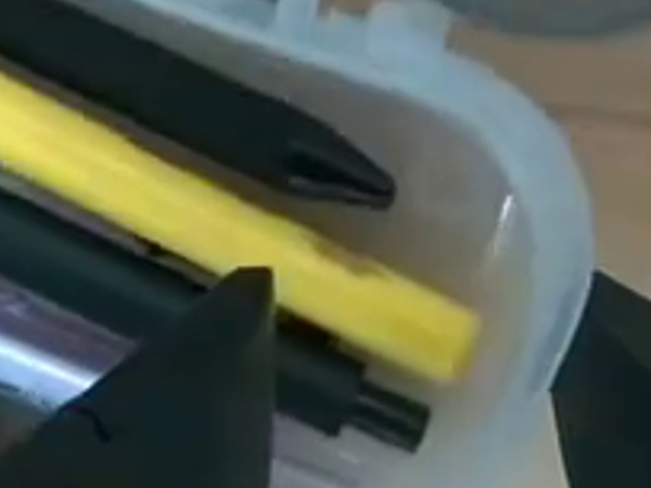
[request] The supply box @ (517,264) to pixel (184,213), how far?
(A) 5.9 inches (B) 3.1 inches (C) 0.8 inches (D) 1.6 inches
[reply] (D) 1.6 inches
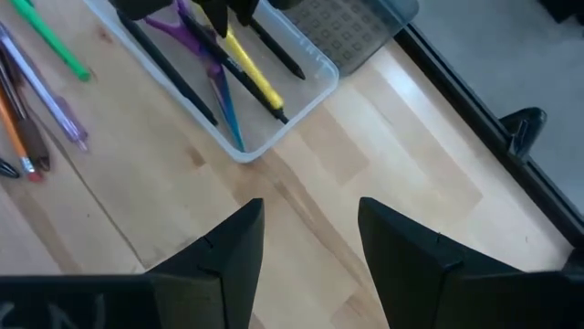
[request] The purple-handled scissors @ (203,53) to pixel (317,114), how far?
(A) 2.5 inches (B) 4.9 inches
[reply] (B) 4.9 inches
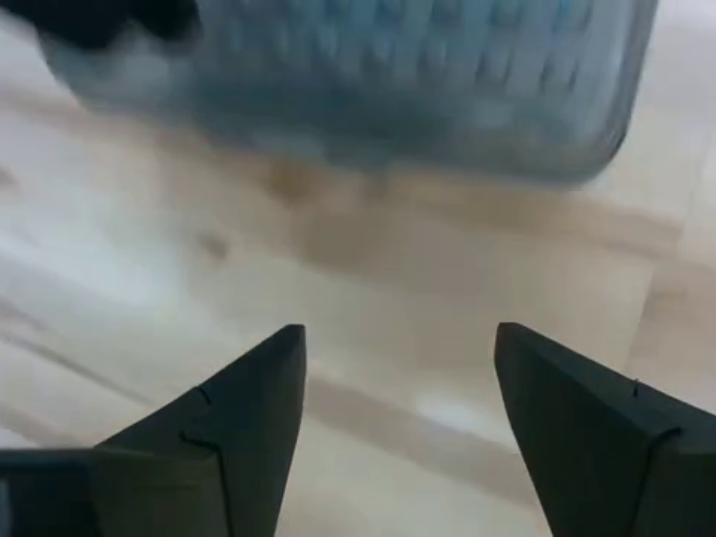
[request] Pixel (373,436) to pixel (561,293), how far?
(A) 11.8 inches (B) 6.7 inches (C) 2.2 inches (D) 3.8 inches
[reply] (D) 3.8 inches
